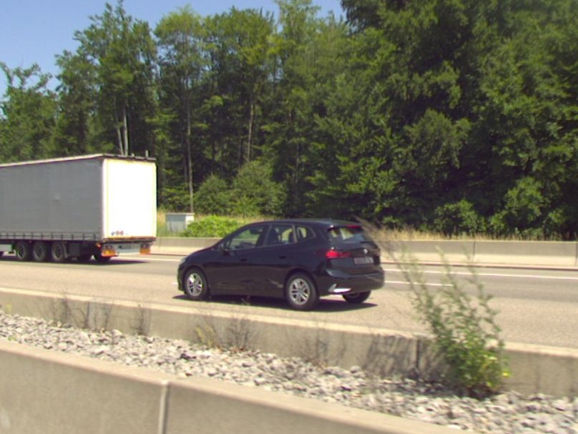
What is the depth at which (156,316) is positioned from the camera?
11.8 meters

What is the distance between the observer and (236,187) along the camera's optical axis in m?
65.2

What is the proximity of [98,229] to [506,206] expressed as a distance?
84.9ft

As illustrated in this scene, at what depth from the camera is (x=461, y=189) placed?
44521 mm

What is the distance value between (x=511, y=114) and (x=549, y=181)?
4384 mm

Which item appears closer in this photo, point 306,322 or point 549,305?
point 306,322

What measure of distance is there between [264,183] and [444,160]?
2459cm

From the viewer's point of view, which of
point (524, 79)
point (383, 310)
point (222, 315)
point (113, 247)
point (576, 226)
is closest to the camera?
point (222, 315)

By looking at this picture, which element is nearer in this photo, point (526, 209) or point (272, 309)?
point (272, 309)

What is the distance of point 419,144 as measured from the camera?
146 feet

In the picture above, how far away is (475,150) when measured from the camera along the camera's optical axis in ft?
136

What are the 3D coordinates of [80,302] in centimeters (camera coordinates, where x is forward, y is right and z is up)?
(1408, -414, -164)

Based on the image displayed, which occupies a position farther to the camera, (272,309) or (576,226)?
(576,226)

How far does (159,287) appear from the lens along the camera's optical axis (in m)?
17.5

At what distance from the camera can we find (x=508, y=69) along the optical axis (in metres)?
41.0

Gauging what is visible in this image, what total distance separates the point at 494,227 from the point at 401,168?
658cm

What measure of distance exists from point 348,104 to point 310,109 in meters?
16.6

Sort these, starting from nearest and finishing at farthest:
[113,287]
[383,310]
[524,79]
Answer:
[383,310]
[113,287]
[524,79]

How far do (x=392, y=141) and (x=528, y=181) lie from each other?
27.1 ft

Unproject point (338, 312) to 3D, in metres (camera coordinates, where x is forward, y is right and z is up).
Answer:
(12.04, 0.83, -1.57)

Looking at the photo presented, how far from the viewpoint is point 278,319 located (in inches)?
442

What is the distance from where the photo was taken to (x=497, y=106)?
40.2 metres

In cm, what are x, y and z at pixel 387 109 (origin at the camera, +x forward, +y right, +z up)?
(4455, 614, 650)
